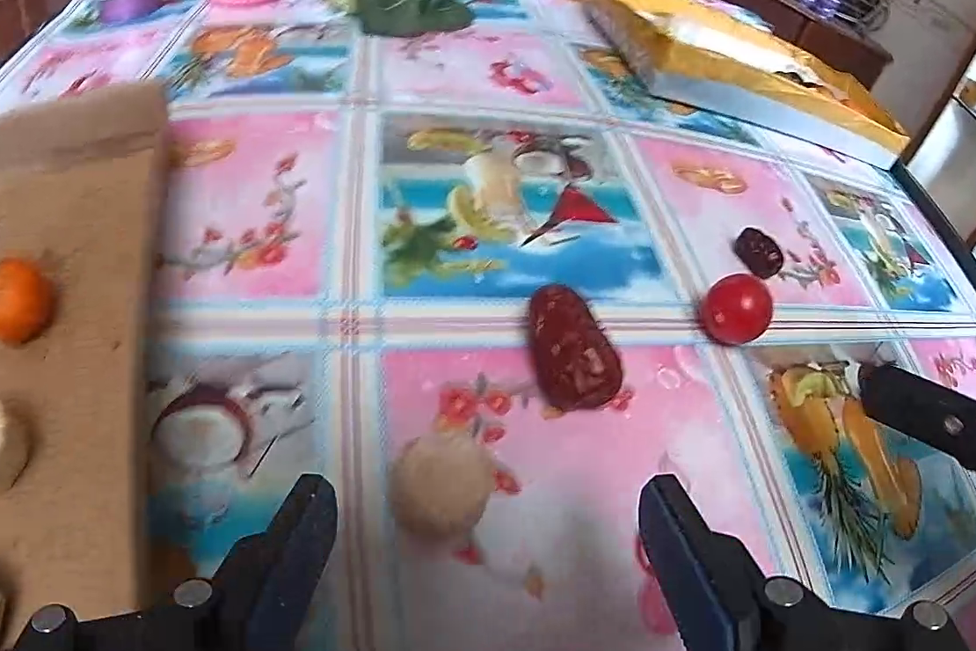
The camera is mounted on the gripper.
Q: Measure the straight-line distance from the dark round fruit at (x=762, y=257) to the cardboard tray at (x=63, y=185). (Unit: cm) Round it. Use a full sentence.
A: The actual distance between the dark round fruit at (x=762, y=257) and the cardboard tray at (x=63, y=185) is close to 34 cm.
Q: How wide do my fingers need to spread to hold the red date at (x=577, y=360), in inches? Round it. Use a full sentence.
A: The span of the red date at (x=577, y=360) from edge to edge is 1 in.
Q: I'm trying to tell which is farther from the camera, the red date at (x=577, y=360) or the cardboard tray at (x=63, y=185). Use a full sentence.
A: Between the red date at (x=577, y=360) and the cardboard tray at (x=63, y=185), the object deeper in the scene is the cardboard tray.
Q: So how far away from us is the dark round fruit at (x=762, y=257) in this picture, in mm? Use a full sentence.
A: The distance from the camera to the dark round fruit at (x=762, y=257) is 238 mm.
